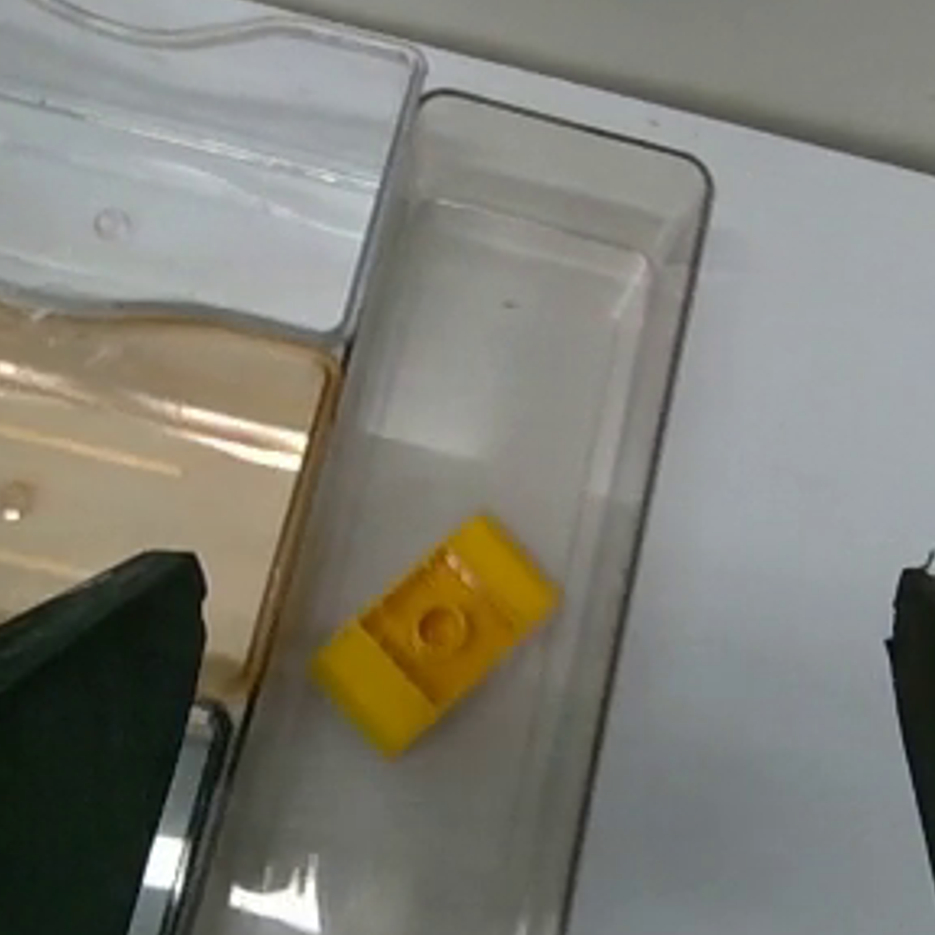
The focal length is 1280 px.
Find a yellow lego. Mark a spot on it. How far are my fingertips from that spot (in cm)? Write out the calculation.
Where the fingertips would meet: at (538, 592), depth ≈ 14.9 cm
Yellow lego: at (430, 641), depth ≈ 32.4 cm
Ahead = object depth - fingertip depth = 32.4 - 14.9 = 17.5 cm
Right of the fingertips ≈ -3.5 cm
Down from the fingertips ≈ 3.2 cm
Total distance = √(ahead² + right² + down²) = √(17.5² + (-3.5)² + 3.2²) = 18.1 cm
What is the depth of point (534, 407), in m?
0.359
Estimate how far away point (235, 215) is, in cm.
35.8
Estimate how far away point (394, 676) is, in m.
0.317
